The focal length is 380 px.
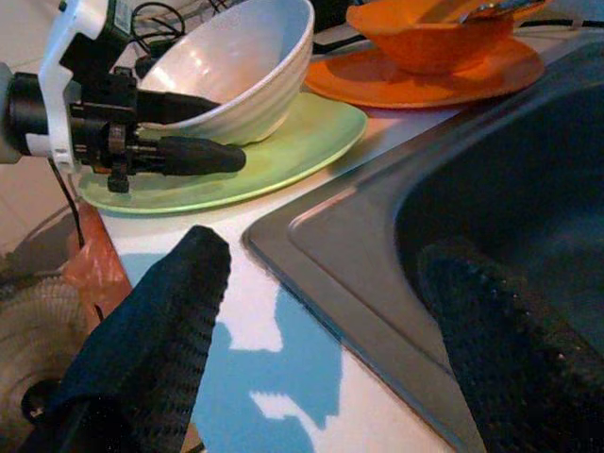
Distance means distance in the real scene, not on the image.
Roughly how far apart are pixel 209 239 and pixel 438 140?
0.772 ft

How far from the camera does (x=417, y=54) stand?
0.346m

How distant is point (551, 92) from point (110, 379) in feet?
1.228

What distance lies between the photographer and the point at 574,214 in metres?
0.362

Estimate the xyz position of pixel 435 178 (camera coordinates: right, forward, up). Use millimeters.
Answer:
(95, 258, 26)

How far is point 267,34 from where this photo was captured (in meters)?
0.334

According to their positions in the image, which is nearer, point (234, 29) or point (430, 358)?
point (430, 358)

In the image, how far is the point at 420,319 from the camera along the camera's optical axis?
0.541 ft

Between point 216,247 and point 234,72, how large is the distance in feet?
0.970

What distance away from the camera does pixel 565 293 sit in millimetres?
356

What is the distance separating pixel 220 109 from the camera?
25.2 centimetres

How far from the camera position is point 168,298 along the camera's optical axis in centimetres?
6.9

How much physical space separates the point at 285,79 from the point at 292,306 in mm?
153

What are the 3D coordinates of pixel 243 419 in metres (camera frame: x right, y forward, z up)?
(-0.021, 0.148, -0.079)

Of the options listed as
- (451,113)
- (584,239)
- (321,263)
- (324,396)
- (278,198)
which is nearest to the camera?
(324,396)

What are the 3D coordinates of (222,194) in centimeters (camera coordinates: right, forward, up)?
(-4.9, 25.4, 1.5)

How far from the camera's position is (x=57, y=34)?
0.191 meters

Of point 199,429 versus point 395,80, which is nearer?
point 199,429

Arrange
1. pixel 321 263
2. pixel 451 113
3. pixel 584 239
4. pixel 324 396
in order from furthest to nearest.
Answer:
pixel 584 239, pixel 451 113, pixel 321 263, pixel 324 396

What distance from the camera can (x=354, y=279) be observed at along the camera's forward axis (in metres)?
0.189

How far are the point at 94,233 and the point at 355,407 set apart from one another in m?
0.410

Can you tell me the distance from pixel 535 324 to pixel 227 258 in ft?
0.236

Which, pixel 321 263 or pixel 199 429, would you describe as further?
pixel 321 263
